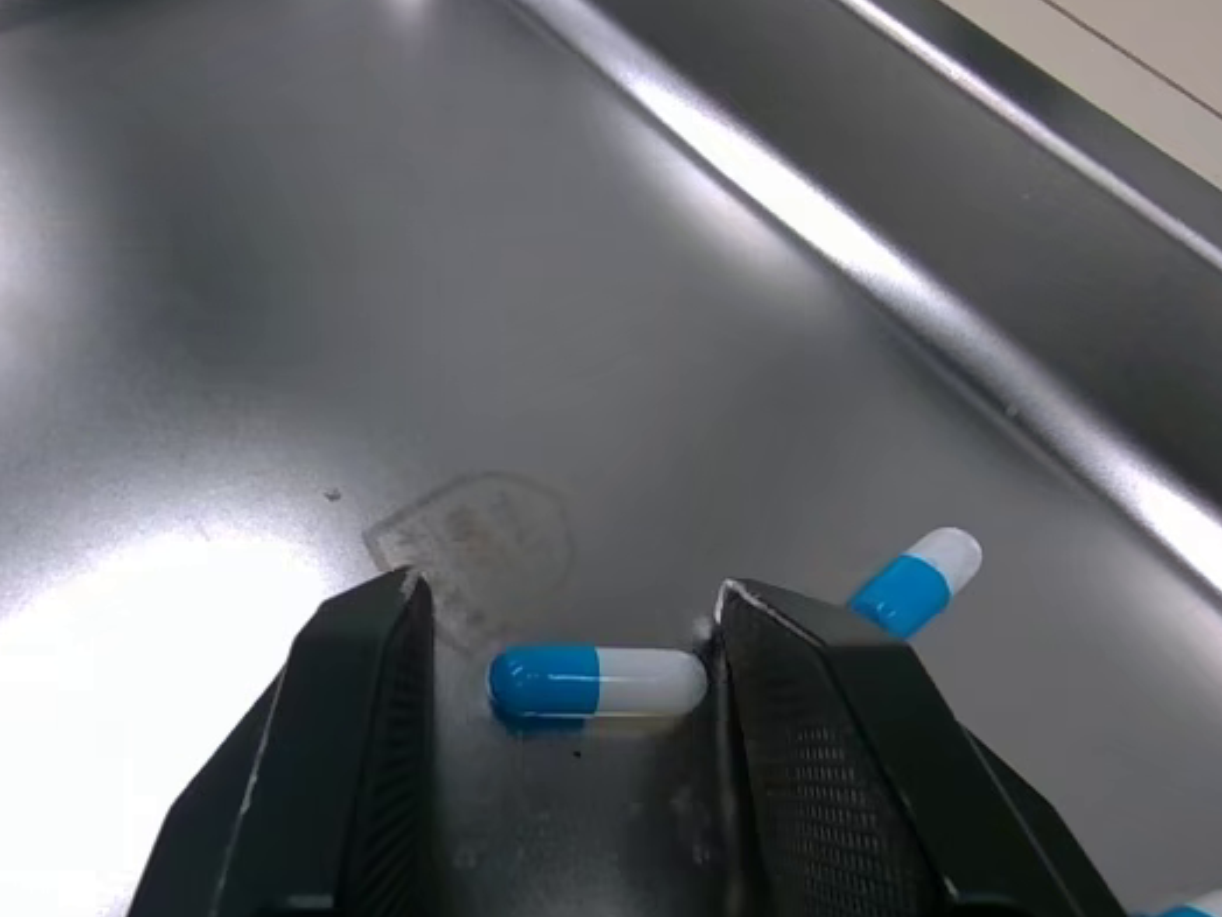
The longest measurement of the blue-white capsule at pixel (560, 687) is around 0.9 inches.
